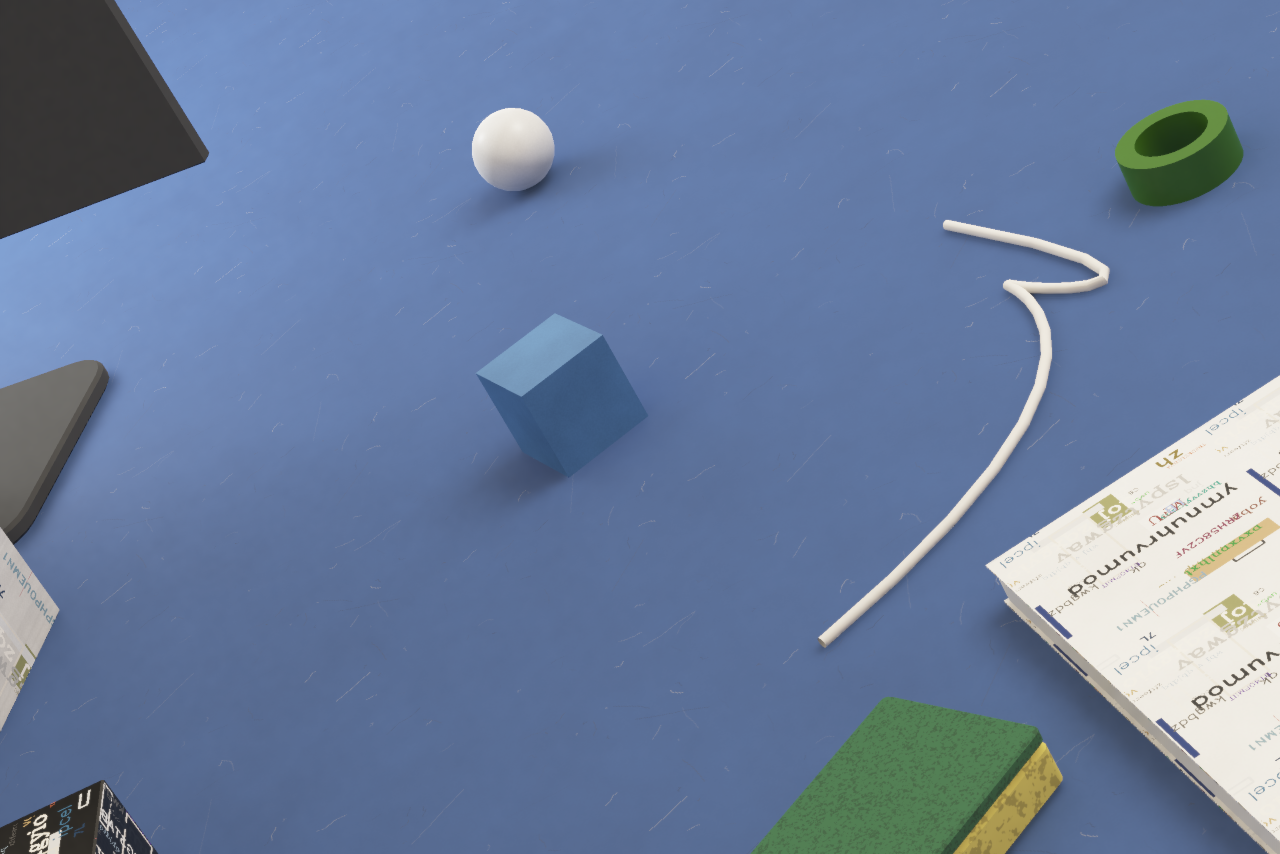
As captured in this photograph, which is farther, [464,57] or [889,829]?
[464,57]

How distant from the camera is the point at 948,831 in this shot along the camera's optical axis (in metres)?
0.905

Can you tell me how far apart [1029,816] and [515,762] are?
23.7 cm

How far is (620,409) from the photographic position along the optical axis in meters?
1.252

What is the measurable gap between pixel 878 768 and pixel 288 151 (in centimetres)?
86.8

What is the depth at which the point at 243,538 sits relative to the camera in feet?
4.403

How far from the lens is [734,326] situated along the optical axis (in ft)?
4.230

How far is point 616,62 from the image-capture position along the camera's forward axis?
159.8 centimetres

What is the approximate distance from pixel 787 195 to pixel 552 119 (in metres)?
0.242

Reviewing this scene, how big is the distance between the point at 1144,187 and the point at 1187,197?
0.018 metres

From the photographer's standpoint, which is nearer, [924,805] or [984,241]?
[924,805]

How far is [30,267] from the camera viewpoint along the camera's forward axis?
1.762 metres

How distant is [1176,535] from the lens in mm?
985

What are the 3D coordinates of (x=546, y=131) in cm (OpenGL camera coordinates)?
(-4.8, 15.2, -150.0)

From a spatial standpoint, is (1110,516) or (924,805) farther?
(1110,516)

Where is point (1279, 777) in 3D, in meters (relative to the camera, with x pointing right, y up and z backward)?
(0.190, -0.104, -0.866)

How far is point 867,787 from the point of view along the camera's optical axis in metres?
0.941
